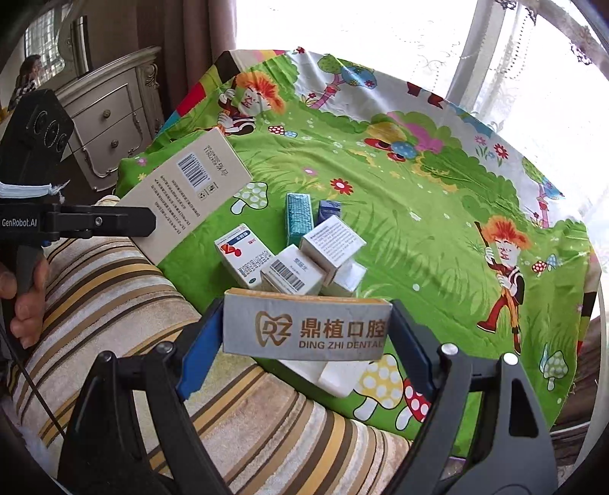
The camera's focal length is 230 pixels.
For this photo, is the striped blanket seen at <114, 297> or the cloth seen at <419, 213> closer to the camera? -> The striped blanket.
Am I right that pixel <314, 369> is closer to the camera than pixel <118, 169>, or not? Reply YES or NO. -> YES.
What is the distance between the camera and pixel <223, 310>? -> 10.1 cm.
distance from camera to pixel <331, 252>? -> 18.9 cm.
Distance of pixel <400, 182> from camera < 70 cm? Reply YES or NO. -> YES.
Could you check which is nearer to the camera, pixel <337, 235> or pixel <366, 199>? -> Pixel <337, 235>.
